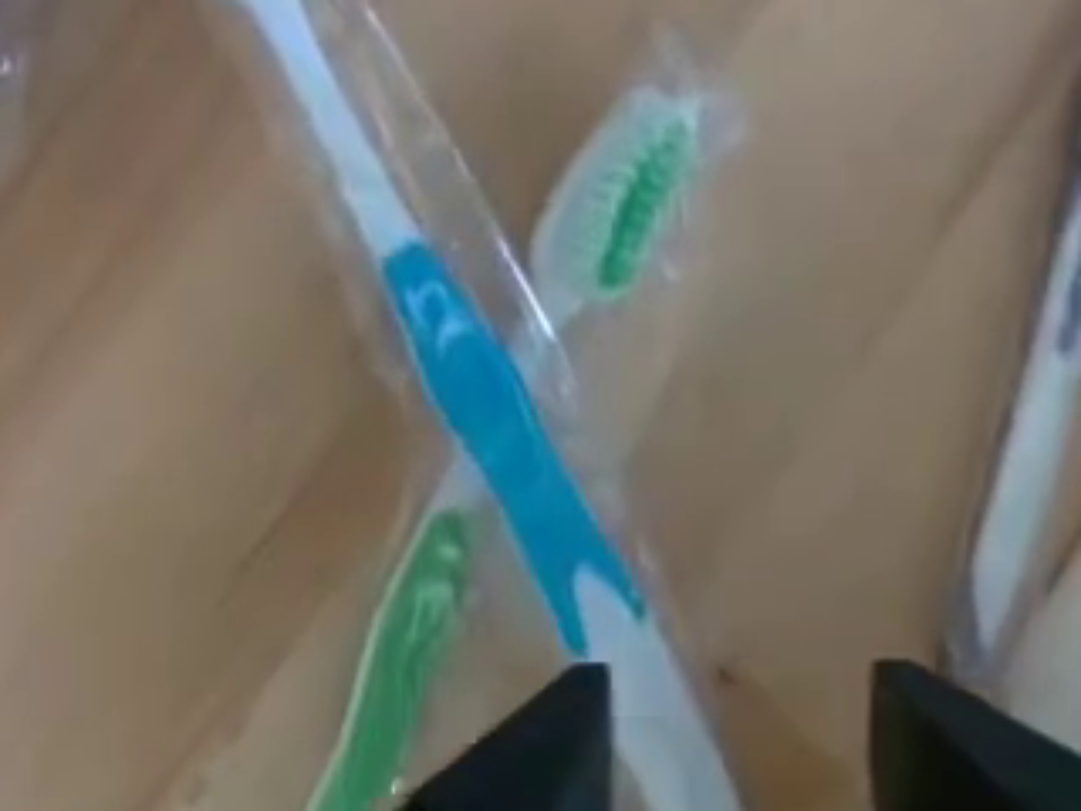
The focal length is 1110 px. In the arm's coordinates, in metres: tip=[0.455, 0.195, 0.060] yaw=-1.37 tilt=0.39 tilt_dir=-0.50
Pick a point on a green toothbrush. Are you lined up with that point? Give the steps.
Green toothbrush: pixel (407, 650)
Going straight down, the gripper lands at: (636, 633)
Gap right in the picture ≈ -0.032 m
Gap up in the picture ≈ -0.002 m
Picture right, in the arm's axes = (cos(yaw), sin(yaw)) = (cos(-1.37), sin(-1.37)) = (0.199, -0.980)
Picture up, in the arm's axes = (-sin(yaw), cos(yaw)) = (0.980, 0.199)
Move = gap right · picture right + gap up · picture up = -0.032 · (0.199, -0.980) + (-0.002) · (0.980, 0.199) = (-0.008, 0.031) m
New position = tip + move = (0.455, 0.195) + (-0.008, 0.031) = (0.447, 0.226) m
Distance to move = √((-0.008)² + 0.031²) = 0.032 m
Lined up (within 0.02 m)? 0.032 ≥ 0.02, so no
